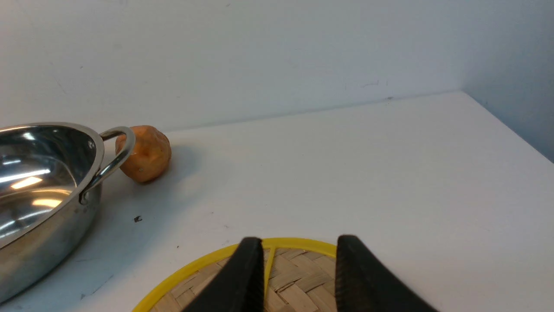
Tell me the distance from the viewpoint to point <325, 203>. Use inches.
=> That's 16.1 in.
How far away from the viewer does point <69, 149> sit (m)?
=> Looks like 0.458 m.
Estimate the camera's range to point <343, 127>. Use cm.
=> Point <343, 127> sits about 54.4 cm away.
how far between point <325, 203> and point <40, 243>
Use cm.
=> I get 25.8 cm.
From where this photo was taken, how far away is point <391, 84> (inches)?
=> 23.5 in from the camera.
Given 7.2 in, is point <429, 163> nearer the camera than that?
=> Nope
